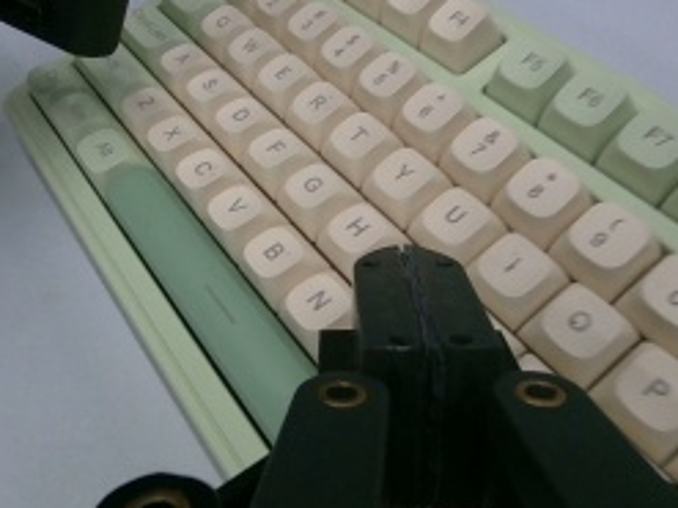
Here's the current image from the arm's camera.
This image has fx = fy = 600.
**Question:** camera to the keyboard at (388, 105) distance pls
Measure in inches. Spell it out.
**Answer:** Seven inches

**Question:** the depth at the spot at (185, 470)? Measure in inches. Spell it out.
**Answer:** Six inches

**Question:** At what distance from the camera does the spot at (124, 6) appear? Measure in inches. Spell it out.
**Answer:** Seven inches

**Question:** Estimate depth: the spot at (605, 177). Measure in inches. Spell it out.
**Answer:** Six inches

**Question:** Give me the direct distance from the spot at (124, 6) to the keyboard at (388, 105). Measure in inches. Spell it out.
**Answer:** Three inches

